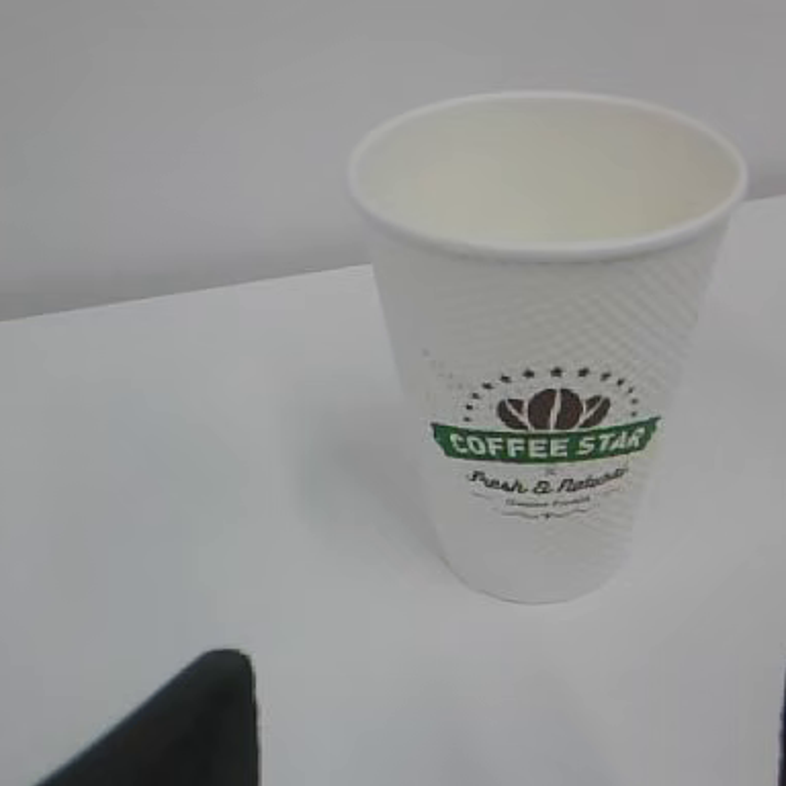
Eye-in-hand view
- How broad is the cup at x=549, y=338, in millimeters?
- ~80 millimetres
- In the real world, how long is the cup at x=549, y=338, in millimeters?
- ~125 millimetres
